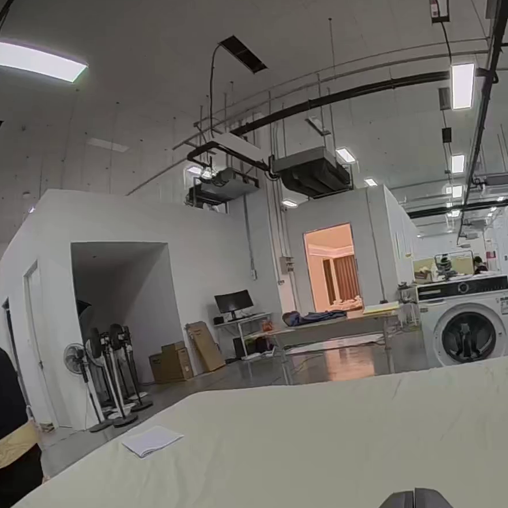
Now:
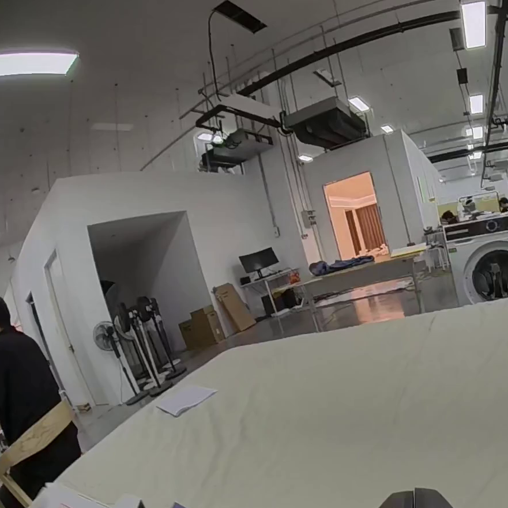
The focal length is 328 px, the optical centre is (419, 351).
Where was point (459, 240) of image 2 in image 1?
[431, 300]
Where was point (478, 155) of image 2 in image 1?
[456, 214]
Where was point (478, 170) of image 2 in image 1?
[455, 228]
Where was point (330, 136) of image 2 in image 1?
[314, 185]
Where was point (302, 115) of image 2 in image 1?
[290, 161]
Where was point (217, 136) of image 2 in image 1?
[206, 172]
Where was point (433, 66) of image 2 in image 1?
[419, 123]
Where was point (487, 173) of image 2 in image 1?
[464, 231]
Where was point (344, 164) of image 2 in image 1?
[326, 214]
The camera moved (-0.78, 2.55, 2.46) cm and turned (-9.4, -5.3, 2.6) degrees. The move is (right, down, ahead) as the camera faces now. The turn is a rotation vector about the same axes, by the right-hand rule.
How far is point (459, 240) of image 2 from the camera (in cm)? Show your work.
Same point in image 1: (431, 300)
Lens distortion: small
Without the rotation = (431, 300) rotated by (9.4, 5.3, -2.6) degrees = (459, 241)
Shift in y = 241 - 240 = 1 px, too small to triangulate
Depth by eye ≈ 192.3 cm
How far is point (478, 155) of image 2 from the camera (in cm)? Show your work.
Same point in image 1: (456, 214)
Lens distortion: too large to triangulate
Depth by eye ≈ 687.1 cm
